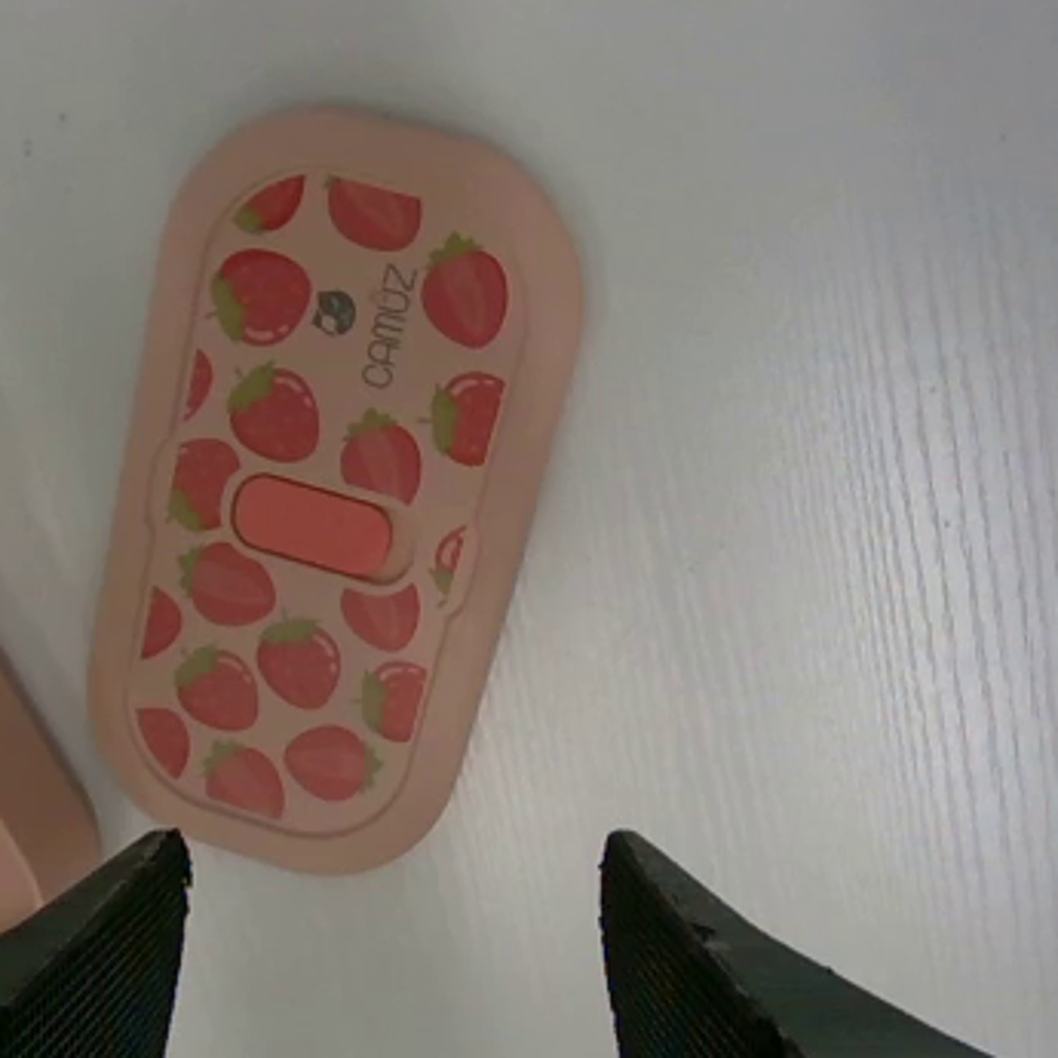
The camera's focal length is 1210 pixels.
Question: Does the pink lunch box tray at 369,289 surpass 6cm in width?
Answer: Yes

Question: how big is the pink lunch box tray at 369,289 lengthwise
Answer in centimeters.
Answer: 18.6cm.

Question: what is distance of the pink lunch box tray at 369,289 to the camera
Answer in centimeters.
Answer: Roughly 28.0cm from the viewpoint.

